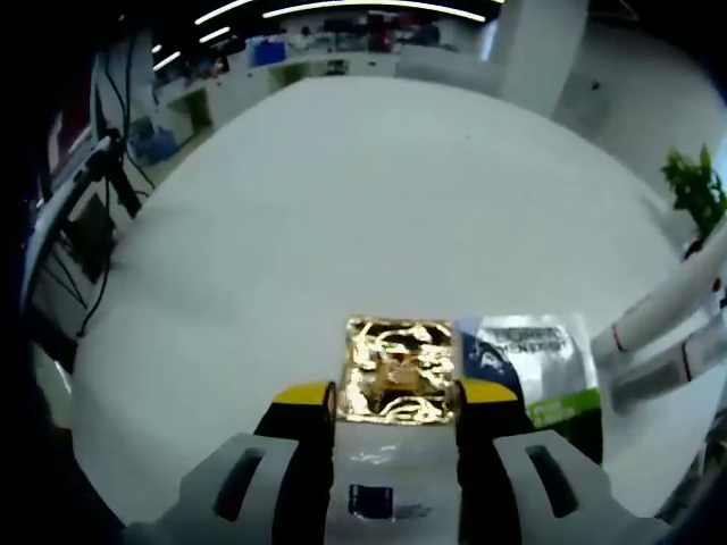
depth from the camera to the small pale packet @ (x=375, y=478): 9.5 cm.
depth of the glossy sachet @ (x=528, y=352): 13.8 cm.
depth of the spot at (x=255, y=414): 10.7 cm.
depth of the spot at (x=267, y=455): 4.9 cm.
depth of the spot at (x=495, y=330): 14.7 cm.
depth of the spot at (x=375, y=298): 15.6 cm.
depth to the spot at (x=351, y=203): 20.5 cm.
